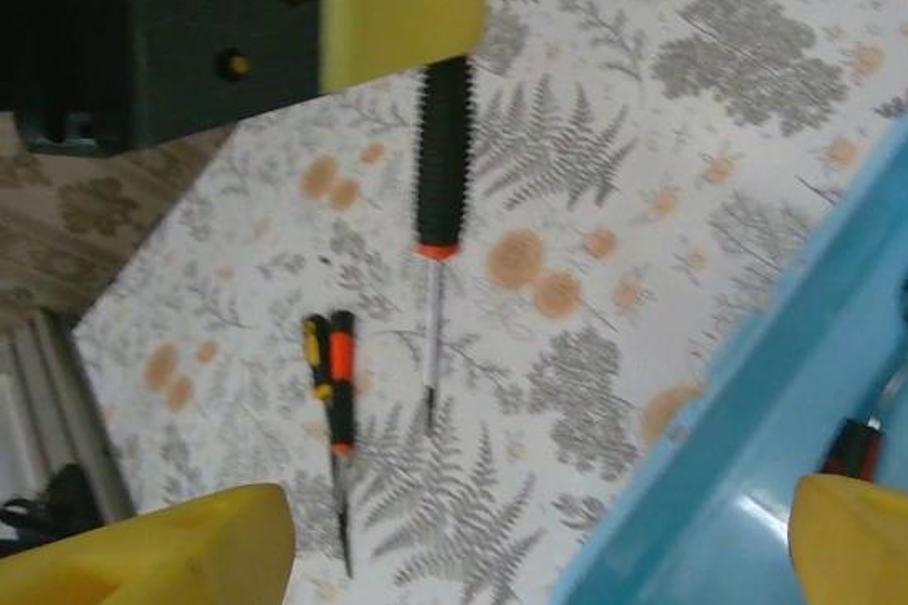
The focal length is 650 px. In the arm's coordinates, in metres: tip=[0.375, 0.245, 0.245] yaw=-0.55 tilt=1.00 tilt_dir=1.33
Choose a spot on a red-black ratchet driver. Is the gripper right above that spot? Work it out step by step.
Red-black ratchet driver: pixel (902, 349)
Where the gripper would land: (770, 569)
Gap right in the image ≈ 0.071 m
Gap up in the image ≈ 0.082 m
Image right, in the arm's axes = (cos(yaw), sin(yaw)) = (cos(-0.55), sin(-0.55)) = (0.853, -0.523)
Image up, in the arm's axes = (-sin(yaw), cos(yaw)) = (0.523, 0.853)
Move = gap right × image right + gap up × image up = 0.071 × (0.853, -0.523) + 0.082 × (0.523, 0.853) = (0.103, 0.033) m
Goal = tip + move = (0.375, 0.245) + (0.103, 0.033) = (0.478, 0.278) m
Distance to move = √(0.103² + 0.033²) = 0.108 m
Lined up (within 0.02 m)? 0.108 ≥ 0.02, so no
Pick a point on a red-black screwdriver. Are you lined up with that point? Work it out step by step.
Red-black screwdriver: pixel (444, 118)
Where the gripper would land: (770, 569)
Gap right in the image ≈ -0.023 m
Gap up in the image ≈ 0.083 m
Image right, in the arm's axes = (cos(yaw), sin(yaw)) = (cos(-0.55), sin(-0.55)) = (0.853, -0.523)
Image up, in the arm's axes = (-sin(yaw), cos(yaw)) = (0.523, 0.853)
Move = gap right × image right + gap up × image up = -0.023 × (0.853, -0.523) + 0.083 × (0.523, 0.853) = (0.024, 0.083) m
Goal = tip + move = (0.375, 0.245) + (0.024, 0.083) = (0.399, 0.328) m
Distance to move = √(0.024² + 0.083²) = 0.086 m
Lined up (within 0.02 m)? 0.086 ≥ 0.02, so no
